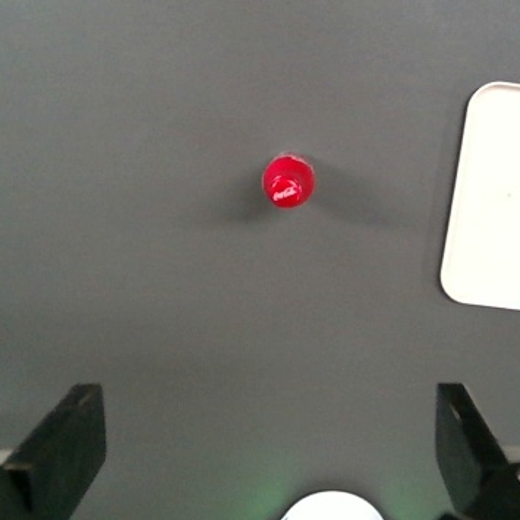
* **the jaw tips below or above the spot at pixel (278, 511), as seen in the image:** above
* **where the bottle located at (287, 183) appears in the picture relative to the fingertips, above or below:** above
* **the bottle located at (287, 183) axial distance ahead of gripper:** 34 centimeters
